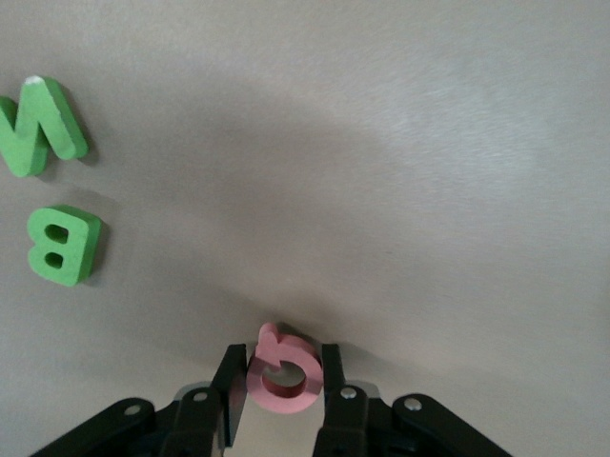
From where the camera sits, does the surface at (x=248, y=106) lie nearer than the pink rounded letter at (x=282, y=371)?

yes

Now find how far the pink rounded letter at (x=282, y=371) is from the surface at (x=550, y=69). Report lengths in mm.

159mm

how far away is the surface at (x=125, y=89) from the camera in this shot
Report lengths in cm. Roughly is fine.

14cm

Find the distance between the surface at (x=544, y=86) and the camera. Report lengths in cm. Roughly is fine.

13cm

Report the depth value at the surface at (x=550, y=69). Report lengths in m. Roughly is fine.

0.13m

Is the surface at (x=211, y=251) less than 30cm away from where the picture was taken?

yes

